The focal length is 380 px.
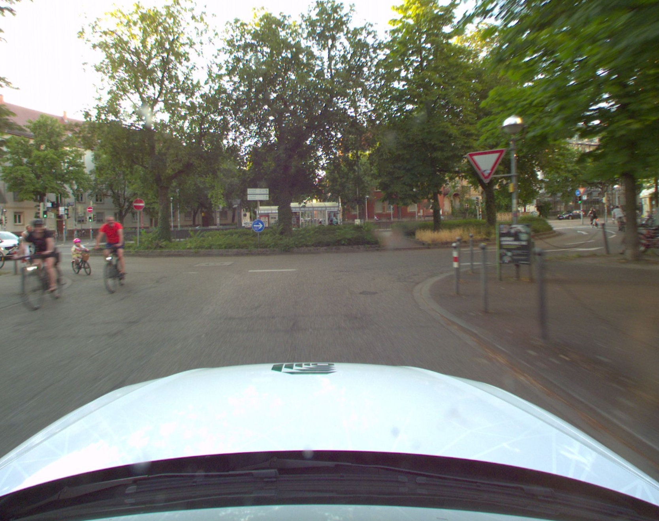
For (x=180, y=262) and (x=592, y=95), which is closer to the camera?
(x=592, y=95)

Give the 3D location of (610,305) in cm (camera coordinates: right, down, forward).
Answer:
(417, 63, 626)

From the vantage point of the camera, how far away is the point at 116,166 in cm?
1956

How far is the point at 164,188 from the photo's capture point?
20.1 metres

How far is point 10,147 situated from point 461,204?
230 ft

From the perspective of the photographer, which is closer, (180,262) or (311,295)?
(311,295)

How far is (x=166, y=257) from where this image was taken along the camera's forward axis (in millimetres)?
16891

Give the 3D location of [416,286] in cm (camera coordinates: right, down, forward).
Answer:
(181, 52, 854)

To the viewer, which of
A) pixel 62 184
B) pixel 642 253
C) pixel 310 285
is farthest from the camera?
pixel 62 184

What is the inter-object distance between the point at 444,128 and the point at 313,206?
59.6 feet

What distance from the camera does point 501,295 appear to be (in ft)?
23.7

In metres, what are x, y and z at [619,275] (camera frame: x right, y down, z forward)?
(6.39, 0.28, 9.22)

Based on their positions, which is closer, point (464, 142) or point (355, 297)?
point (355, 297)

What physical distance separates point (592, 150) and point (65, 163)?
53.3 meters

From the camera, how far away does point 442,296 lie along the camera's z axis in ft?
24.0

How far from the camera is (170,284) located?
912 centimetres

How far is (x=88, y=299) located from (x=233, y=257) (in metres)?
8.85

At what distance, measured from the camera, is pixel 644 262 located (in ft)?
34.8

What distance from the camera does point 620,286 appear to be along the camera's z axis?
7915mm

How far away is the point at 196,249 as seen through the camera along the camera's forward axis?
1807 centimetres

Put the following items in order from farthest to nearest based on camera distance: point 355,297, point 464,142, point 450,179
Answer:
point 450,179, point 464,142, point 355,297

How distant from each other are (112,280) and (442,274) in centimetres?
875

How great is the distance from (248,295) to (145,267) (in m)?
7.52
